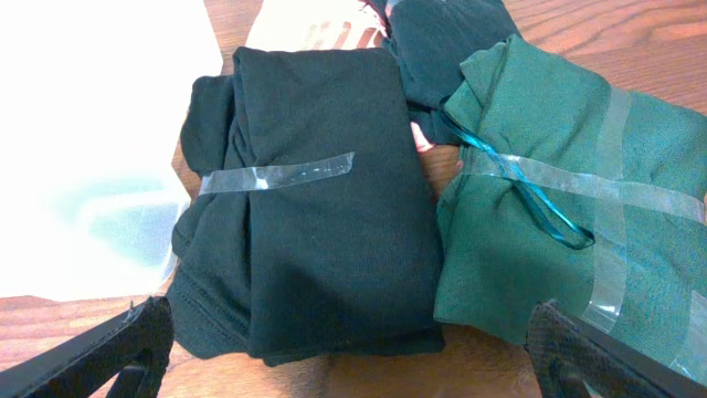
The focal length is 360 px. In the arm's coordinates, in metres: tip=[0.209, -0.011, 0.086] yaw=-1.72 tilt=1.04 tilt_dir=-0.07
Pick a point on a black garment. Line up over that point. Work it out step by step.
Black garment: at (305, 282)
Going straight down, the gripper lands at: (378, 383)
Offset right in the image ≈ -0.029 m
Offset up in the image ≈ 0.037 m
Image right, in the arm's axes = (cos(yaw), sin(yaw)) = (cos(-1.72), sin(-1.72)) = (-0.149, -0.989)
Image up, in the arm's axes = (-sin(yaw), cos(yaw)) = (0.989, -0.149)
Move = offset right · image right + offset up · image up = -0.029 · (-0.149, -0.989) + 0.037 · (0.989, -0.149) = (0.041, 0.023) m
Goal = tip + move = (0.209, -0.011) + (0.041, 0.023) = (0.250, 0.012) m
Length of the move = √(0.041² + 0.023²) = 0.047 m
Already lined up (within 0.02 m)? 0.047 ≥ 0.02, so no
